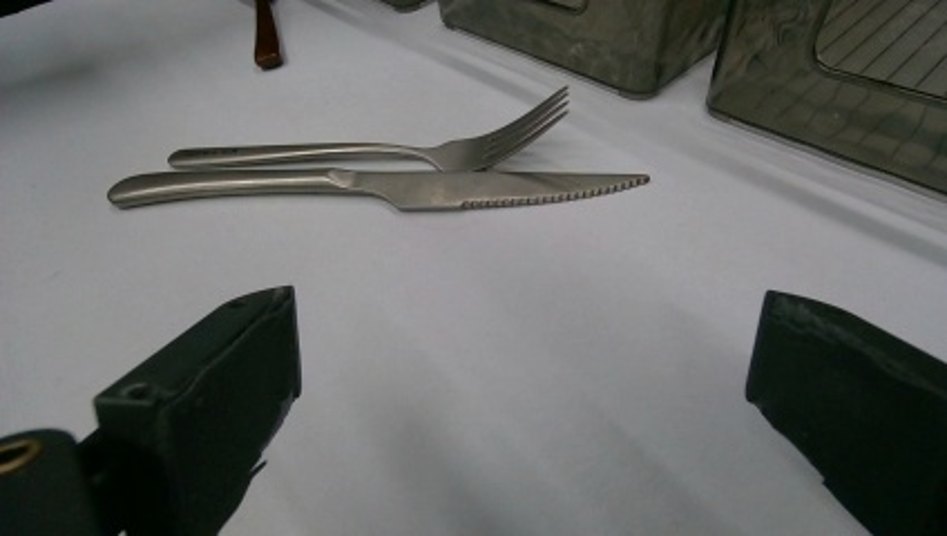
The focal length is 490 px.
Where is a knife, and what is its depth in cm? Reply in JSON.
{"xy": [416, 190], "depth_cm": 19.3}
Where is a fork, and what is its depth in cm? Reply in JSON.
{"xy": [465, 155], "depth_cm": 20.3}
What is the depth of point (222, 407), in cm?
6.4
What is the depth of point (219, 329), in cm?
7.1
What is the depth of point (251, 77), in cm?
28.2
